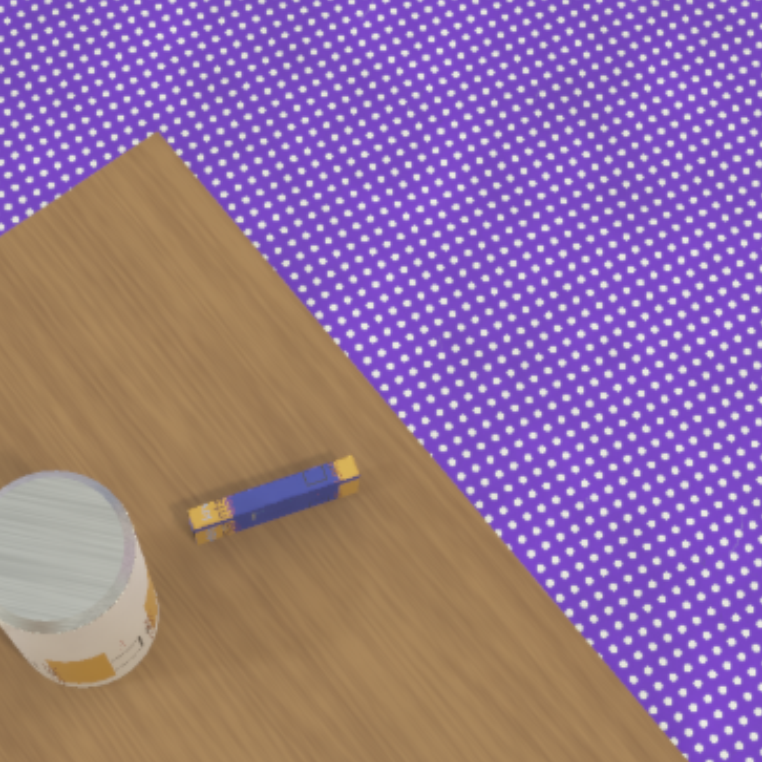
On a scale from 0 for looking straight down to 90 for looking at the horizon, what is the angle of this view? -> 21 degrees
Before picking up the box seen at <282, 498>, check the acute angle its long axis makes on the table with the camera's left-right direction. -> 20 degrees
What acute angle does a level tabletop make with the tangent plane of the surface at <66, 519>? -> 0 degrees
